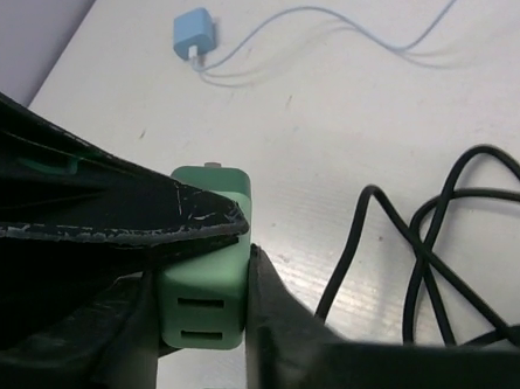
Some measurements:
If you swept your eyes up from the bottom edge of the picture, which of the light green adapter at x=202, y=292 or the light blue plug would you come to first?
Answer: The light green adapter.
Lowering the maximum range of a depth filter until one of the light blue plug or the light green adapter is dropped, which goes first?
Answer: The light blue plug.
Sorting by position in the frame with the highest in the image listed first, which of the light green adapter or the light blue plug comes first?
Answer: The light blue plug.
